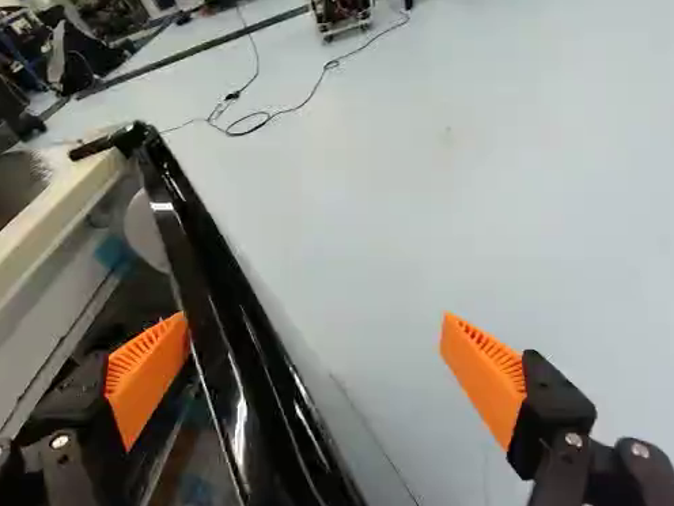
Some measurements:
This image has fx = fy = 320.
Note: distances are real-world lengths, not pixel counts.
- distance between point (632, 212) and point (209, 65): 148.0 in
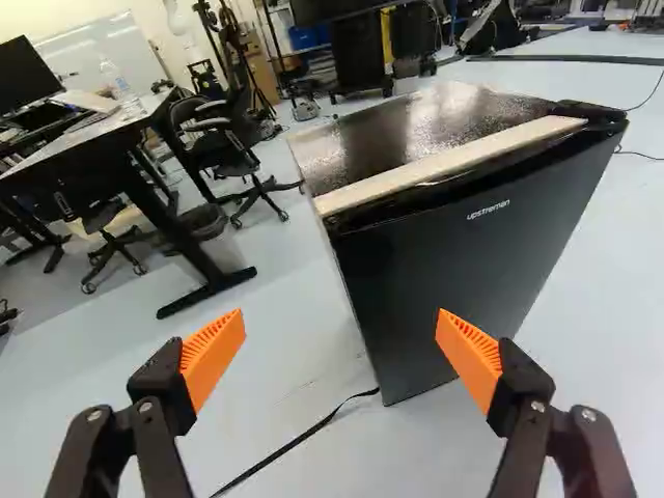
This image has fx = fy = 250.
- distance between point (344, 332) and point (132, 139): 37.2 in
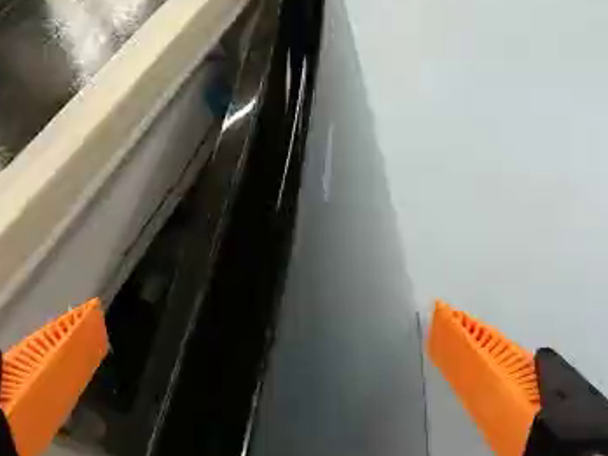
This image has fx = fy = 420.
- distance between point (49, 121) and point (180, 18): 4.5 in
